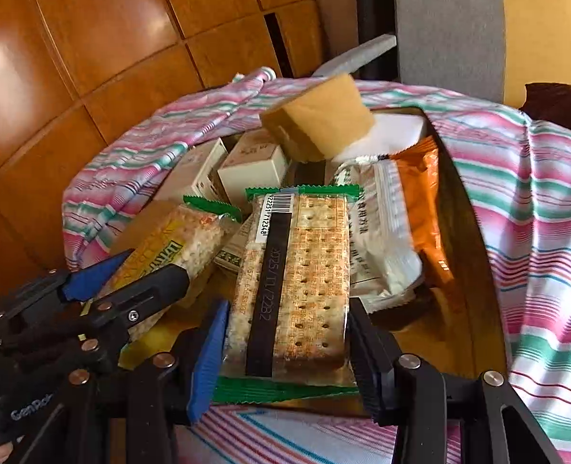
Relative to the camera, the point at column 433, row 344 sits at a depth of 15.4 cm.
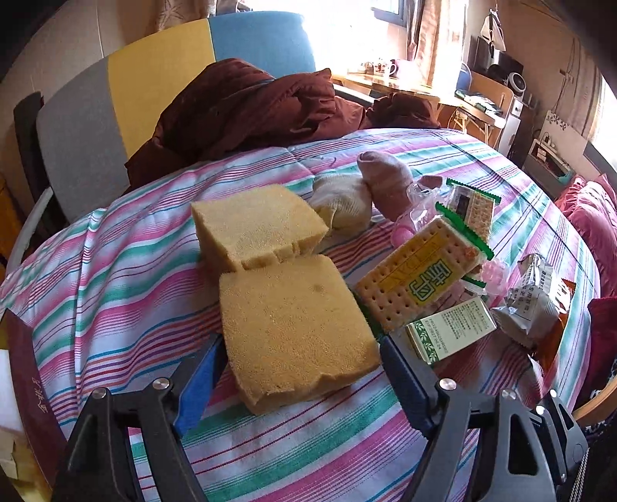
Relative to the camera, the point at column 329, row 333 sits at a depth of 11.3 cm.
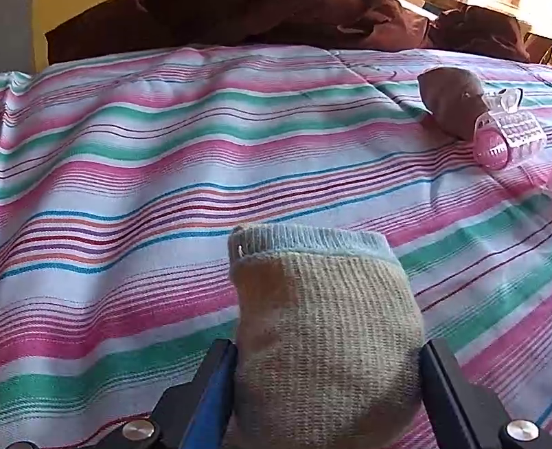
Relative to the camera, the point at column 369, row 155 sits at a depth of 27.4 cm.
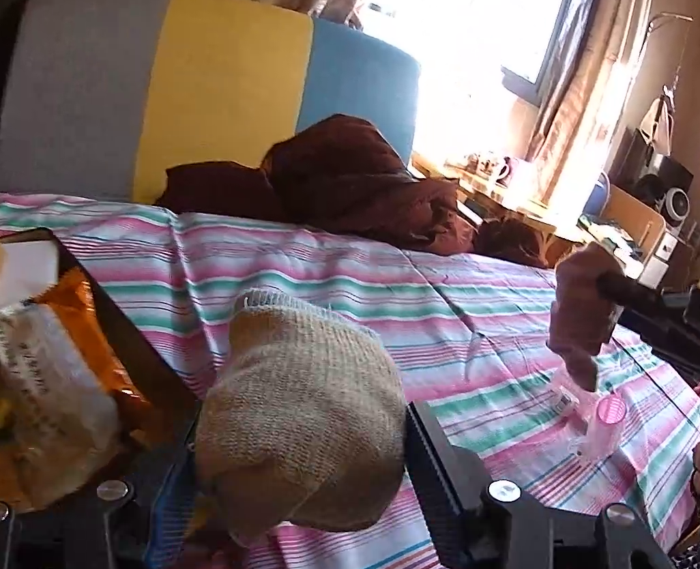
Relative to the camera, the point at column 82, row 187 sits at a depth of 83.0 cm.
